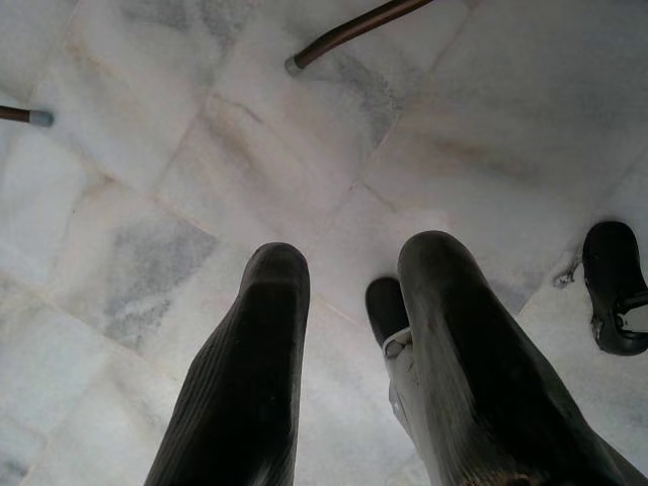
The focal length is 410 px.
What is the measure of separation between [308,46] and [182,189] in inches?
12.01

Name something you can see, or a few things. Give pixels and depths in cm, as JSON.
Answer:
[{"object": "pale floor", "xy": [152, 152], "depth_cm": 67.9}]

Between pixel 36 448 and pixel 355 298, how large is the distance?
0.643 metres

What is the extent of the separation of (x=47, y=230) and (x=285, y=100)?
474mm

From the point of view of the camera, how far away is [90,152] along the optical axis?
69.5 cm

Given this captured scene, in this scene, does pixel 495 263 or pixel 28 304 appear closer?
pixel 495 263

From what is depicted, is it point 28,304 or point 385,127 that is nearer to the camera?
point 385,127

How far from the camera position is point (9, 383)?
0.733 m

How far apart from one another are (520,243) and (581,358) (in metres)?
0.199

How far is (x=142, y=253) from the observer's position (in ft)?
2.260

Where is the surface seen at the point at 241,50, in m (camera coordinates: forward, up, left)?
(0.653, 0.309, 0.135)

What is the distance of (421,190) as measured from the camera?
63.0cm

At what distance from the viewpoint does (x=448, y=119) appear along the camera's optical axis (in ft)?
2.038

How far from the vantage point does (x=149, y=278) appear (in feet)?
2.261

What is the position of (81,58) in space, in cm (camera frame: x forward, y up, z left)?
(69.0, 31.3, 41.6)

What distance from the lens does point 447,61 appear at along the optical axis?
0.616 m

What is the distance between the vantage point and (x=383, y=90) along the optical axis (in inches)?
24.78
